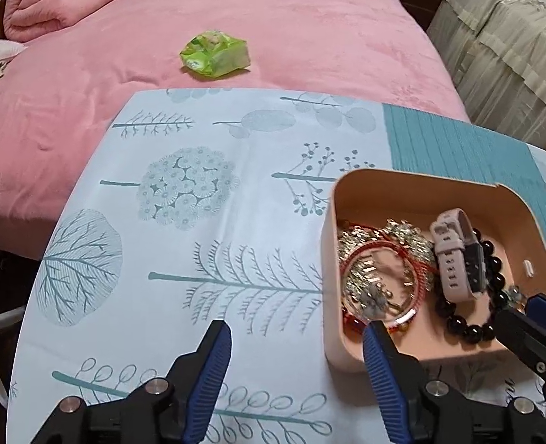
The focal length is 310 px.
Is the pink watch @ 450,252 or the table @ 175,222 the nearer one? The pink watch.
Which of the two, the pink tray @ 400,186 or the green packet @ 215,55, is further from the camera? The green packet.
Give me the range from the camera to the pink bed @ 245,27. 75.2 cm.
